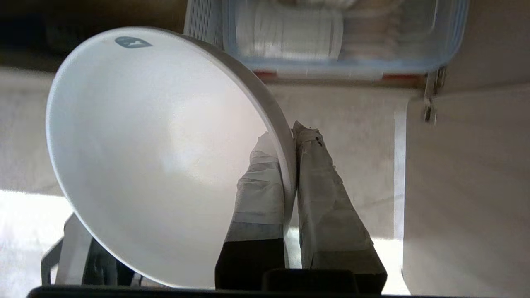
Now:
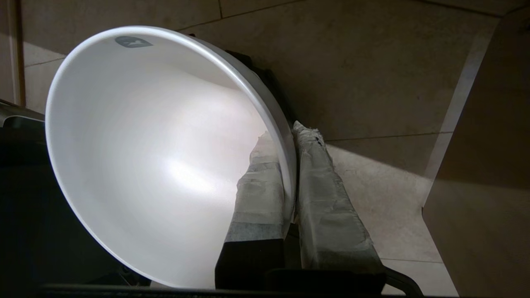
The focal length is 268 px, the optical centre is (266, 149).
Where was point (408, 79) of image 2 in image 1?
[353, 157]
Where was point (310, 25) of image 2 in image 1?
hidden
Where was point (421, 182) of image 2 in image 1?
[393, 244]
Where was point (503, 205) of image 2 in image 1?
[456, 284]
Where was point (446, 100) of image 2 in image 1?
[389, 169]
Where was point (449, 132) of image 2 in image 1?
[402, 195]
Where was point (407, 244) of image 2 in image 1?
out of view
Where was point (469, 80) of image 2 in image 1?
[403, 148]
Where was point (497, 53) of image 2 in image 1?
[413, 133]
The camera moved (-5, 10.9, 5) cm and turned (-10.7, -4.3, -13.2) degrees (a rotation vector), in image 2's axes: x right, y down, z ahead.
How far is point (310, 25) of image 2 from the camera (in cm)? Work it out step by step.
Match in image 1: hidden, so can't triangulate
Estimated depth ≈ 61.9 cm
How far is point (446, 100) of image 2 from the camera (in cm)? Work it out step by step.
Match in image 1: (389, 169)
Lens distortion: small
Without the rotation = (389, 169) rotated by (10.7, 4.3, 13.2) degrees = (411, 150)
Shift in y = 150 - 100 = 50 px
Pixels from centre = 150 - 149 = 1 px
Depth = (focal length * move down - pixels from centre * move ahead) / shift = (268 * 10.9 - 1 * 5) / 50 = (2921.2 - 5) / 50 = 2916.2 / 50 = 58.3 cm
